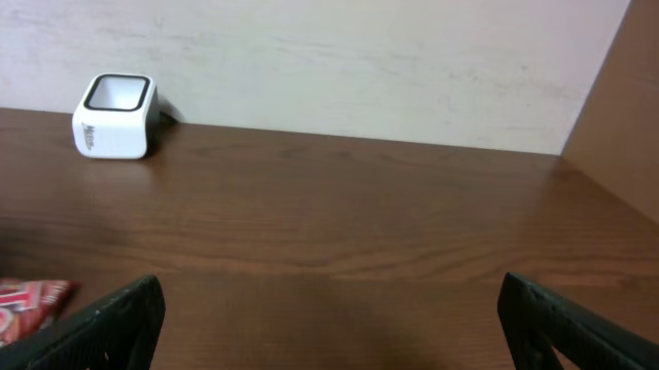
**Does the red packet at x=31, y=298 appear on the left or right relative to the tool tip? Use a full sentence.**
Horizontally, the red packet at x=31, y=298 is offset from the gripper to the left.

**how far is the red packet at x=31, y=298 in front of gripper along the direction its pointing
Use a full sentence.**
In the gripper's forward direction, the gap from the tips to the red packet at x=31, y=298 measures 110 mm.

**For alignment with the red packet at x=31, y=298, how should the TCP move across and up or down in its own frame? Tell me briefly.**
Shift 214 mm to the left and 104 mm down.

